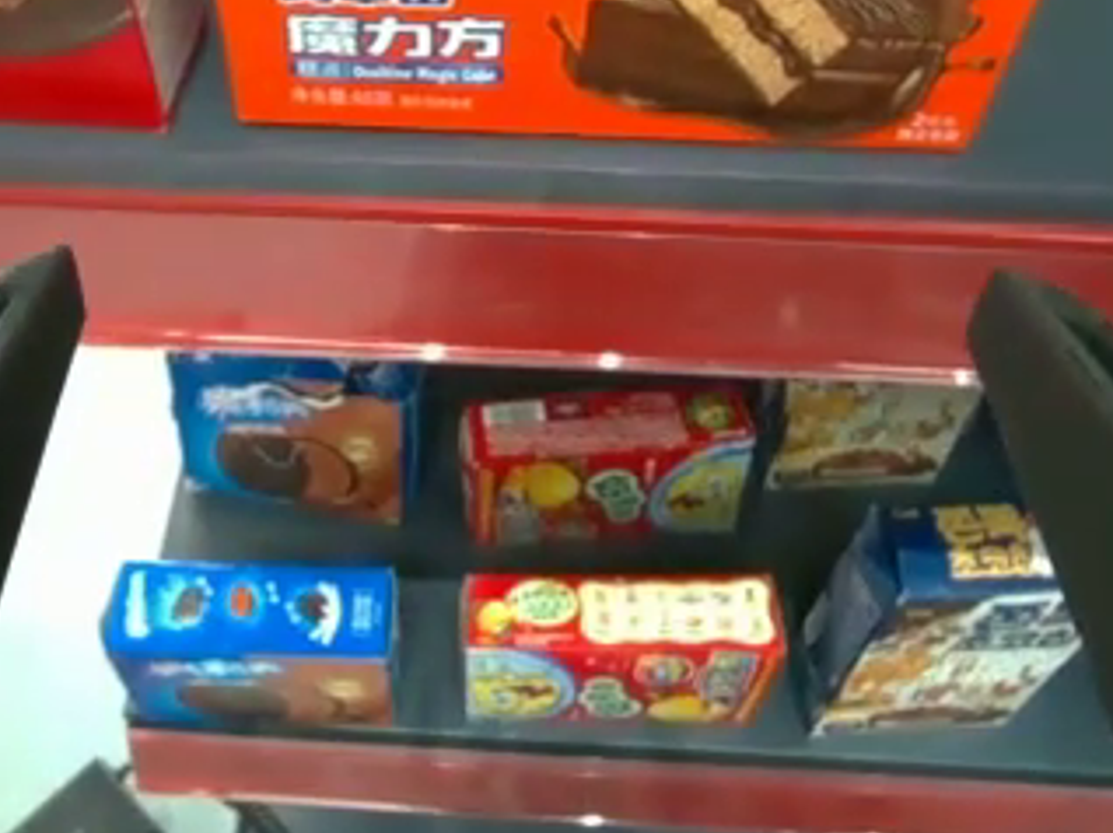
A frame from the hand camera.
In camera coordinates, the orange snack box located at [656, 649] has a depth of 50 cm.
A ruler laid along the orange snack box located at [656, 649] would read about 14 cm.
